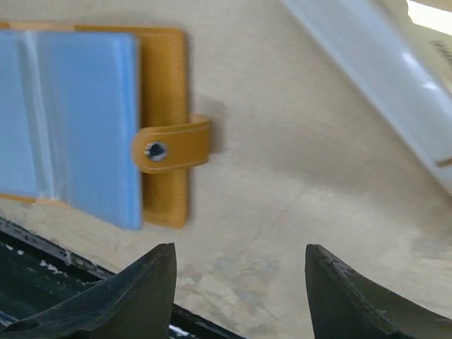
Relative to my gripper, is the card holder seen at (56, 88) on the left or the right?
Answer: left
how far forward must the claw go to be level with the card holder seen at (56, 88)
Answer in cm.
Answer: 9.9
